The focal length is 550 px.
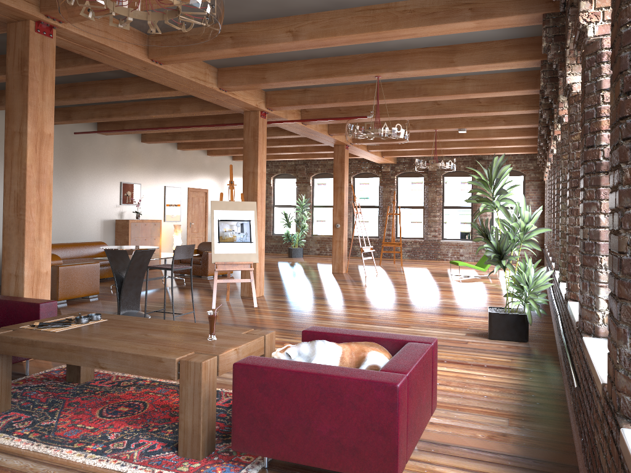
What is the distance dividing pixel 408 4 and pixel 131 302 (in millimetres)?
4883

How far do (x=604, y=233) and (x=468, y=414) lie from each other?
1.57 metres

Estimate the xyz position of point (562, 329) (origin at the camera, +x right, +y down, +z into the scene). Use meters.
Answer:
(2.27, 1.09, 5.01)

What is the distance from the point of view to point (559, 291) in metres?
5.97

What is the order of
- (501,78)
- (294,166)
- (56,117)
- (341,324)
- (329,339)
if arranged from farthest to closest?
1. (294,166)
2. (56,117)
3. (501,78)
4. (341,324)
5. (329,339)

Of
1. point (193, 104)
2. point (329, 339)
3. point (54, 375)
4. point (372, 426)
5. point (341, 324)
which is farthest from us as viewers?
point (193, 104)

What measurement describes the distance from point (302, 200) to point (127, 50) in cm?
1299

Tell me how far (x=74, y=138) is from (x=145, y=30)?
30.8 feet

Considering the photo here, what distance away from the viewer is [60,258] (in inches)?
324

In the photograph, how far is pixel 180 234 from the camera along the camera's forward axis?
13880 mm

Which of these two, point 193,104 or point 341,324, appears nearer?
point 341,324

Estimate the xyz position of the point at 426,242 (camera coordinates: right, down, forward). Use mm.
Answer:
(3489, 975, 17121)

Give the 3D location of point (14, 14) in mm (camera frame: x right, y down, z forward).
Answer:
(-2642, -1728, 4791)

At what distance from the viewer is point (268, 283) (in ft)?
35.7

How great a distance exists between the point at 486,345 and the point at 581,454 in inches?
110

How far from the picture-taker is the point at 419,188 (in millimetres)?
17419

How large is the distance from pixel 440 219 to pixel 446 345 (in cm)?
1156

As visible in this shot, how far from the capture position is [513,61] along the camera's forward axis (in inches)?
242

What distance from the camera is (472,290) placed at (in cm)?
1035

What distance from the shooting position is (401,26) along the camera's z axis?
202 inches

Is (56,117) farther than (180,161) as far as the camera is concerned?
No

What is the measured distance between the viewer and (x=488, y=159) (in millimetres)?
16452

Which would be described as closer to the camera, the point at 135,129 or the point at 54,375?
the point at 54,375
